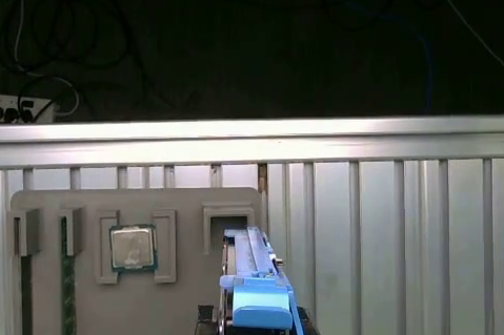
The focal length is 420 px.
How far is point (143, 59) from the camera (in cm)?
118.4
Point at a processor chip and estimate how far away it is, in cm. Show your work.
Position in the image: (132, 242)
Opposite edges: (132, 226), (134, 270)
Apparent size = sqrt((134 - 132)^2 + (270 - 226)^2) = 44 px
Real size: about 3.6 cm
Distance from the camera = focal length * real size / apparent size = 420 * 3.6 / 44 = 34.4 cm
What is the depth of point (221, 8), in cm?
119.2
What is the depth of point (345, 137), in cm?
36.2
